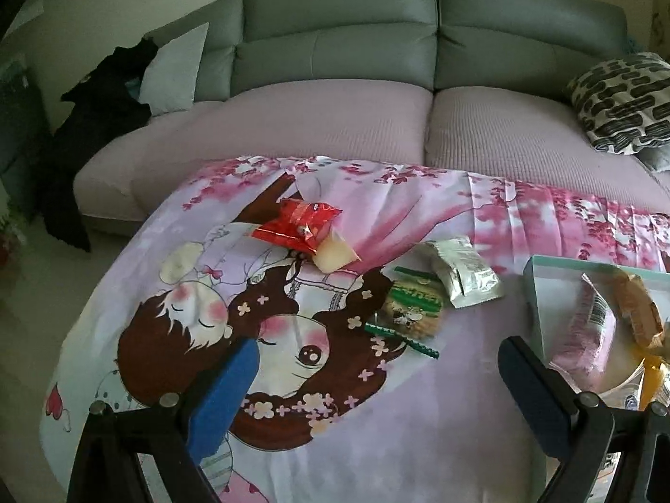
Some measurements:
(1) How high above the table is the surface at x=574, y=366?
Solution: about 40 mm
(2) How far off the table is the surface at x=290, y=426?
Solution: about 0 mm
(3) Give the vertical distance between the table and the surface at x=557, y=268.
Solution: about 18 mm
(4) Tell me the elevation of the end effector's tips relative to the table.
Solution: about 104 mm
